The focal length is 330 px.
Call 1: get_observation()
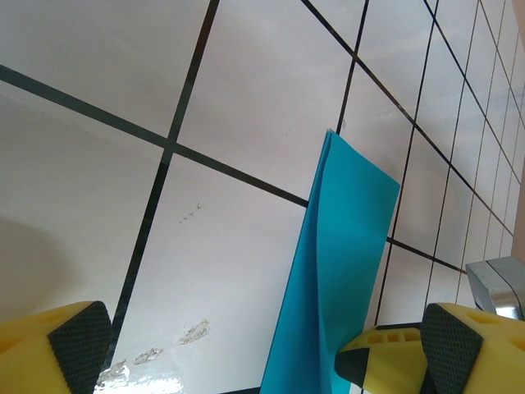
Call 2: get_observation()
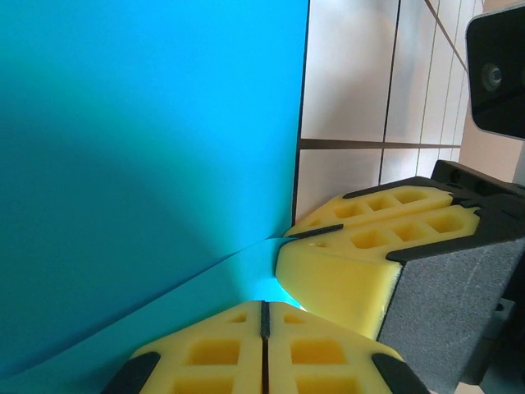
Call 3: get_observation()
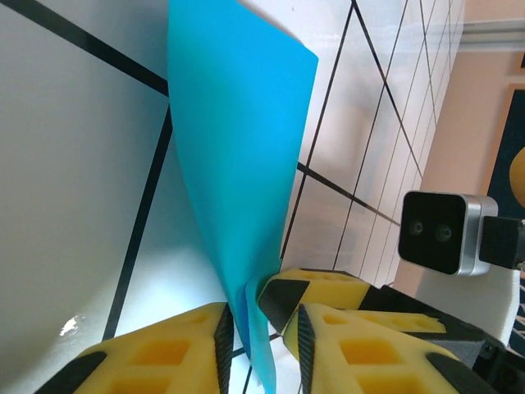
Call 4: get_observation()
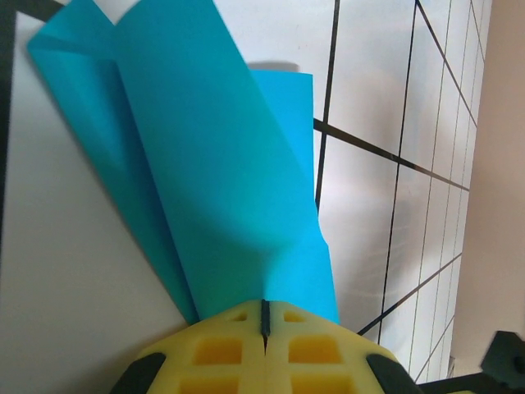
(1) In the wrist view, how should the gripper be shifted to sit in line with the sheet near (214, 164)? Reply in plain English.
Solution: Slide 1.2 cm to the left and 4.6 cm up.
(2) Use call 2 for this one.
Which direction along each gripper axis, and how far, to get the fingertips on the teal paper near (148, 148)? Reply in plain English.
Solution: Move the gripper 2.5 cm to the left, 5.2 cm up and 0.3 cm back.
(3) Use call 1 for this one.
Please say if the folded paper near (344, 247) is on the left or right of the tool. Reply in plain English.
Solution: right
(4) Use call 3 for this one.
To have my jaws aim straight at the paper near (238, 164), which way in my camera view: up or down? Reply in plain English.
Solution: Should be up.
